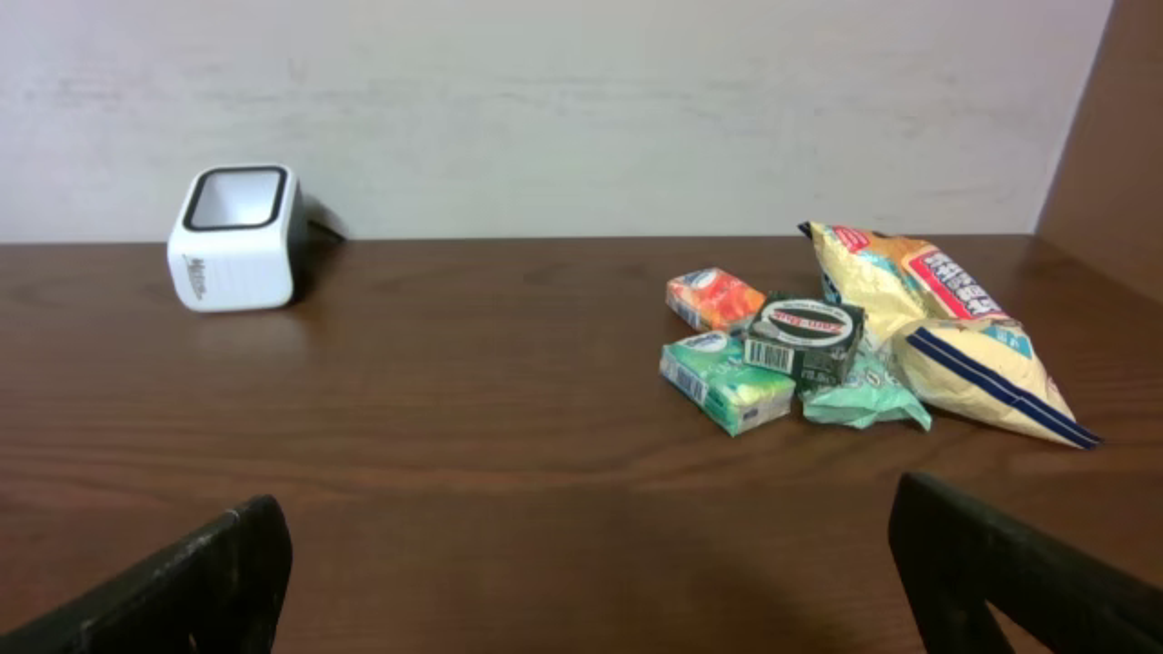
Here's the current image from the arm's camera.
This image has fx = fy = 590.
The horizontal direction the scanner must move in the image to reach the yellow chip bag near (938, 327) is right.
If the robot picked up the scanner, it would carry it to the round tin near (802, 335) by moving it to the right in the frame.
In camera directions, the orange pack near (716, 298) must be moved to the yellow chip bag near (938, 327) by 10.6 cm to the right, 2.2 cm down and 10.8 cm back.
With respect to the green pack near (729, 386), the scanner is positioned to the left in the frame.
